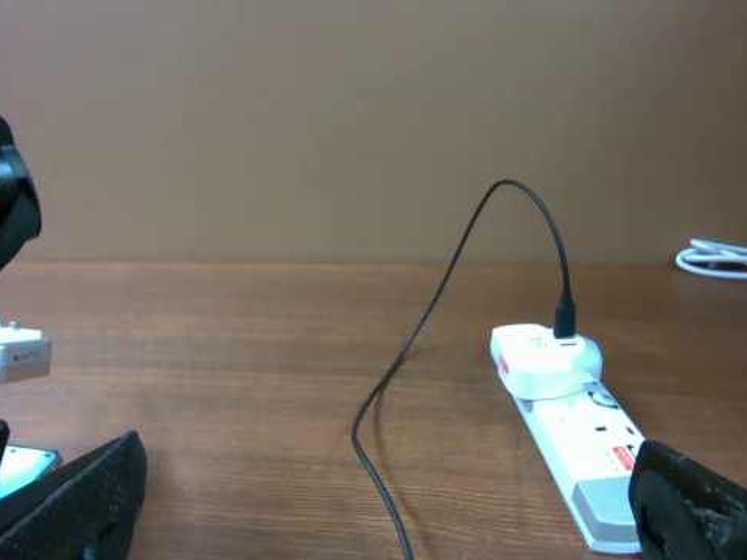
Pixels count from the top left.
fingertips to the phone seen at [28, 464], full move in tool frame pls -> Left 242 mm, down 181 mm, forward 179 mm
